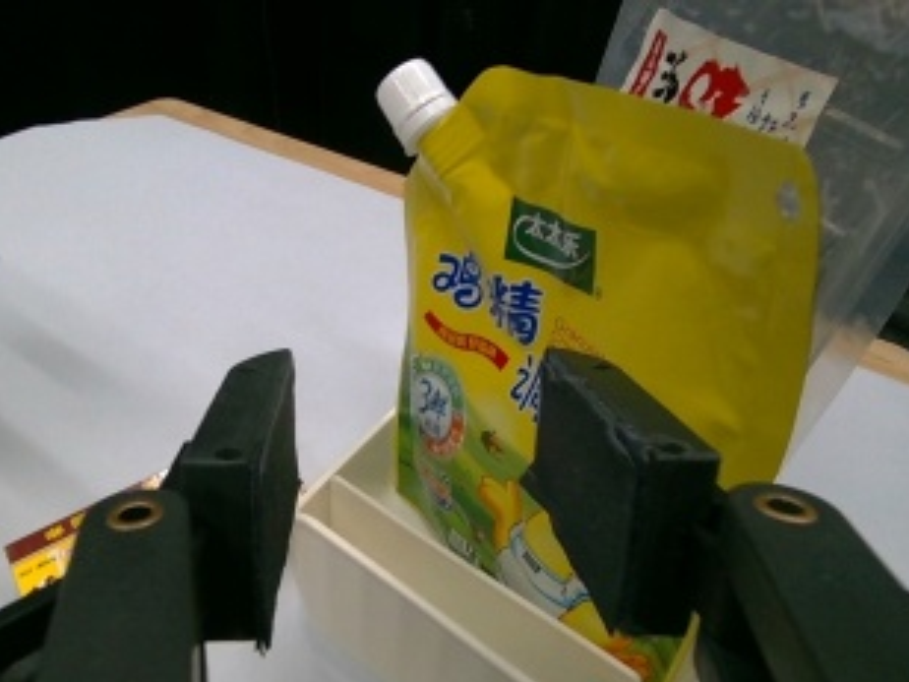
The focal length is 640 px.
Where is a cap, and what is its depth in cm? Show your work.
Position in the image: (411, 95)
Edge pixels: (390, 124), (438, 76)
Size in the image = sqrt((438 - 390)^2 + (124 - 76)^2) = 68 px
Actual size ≈ 2.0 cm
Depth = focal length * actual size / size in the image = 640 * 2.0 / 68 = 18.8 cm
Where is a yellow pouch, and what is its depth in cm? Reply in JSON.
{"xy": [612, 217], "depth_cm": 15.6}
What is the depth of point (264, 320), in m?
0.43
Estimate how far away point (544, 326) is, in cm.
19.5
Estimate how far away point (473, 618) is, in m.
0.23
